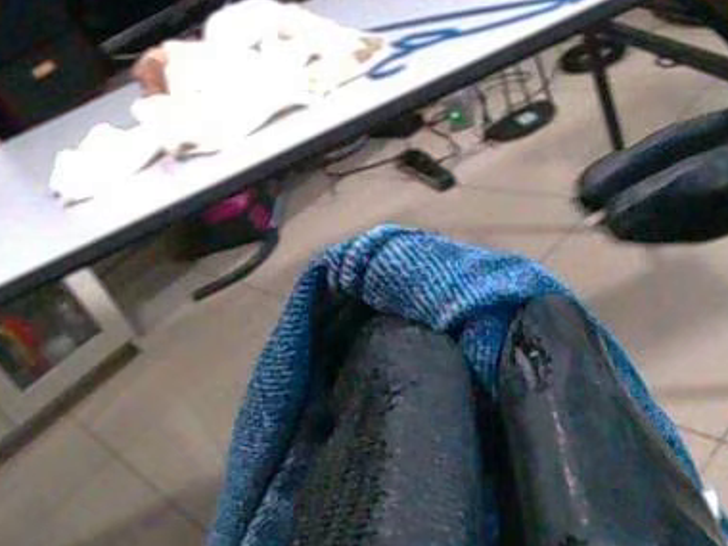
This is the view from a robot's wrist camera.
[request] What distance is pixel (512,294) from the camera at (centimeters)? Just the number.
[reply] 8.5
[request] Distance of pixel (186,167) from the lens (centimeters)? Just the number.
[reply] 81.3
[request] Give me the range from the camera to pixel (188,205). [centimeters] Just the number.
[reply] 74.6
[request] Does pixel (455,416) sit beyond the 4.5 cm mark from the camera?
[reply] Yes.
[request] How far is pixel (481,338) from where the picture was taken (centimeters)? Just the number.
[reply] 8.2
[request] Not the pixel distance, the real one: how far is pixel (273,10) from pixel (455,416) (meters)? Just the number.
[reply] 0.994
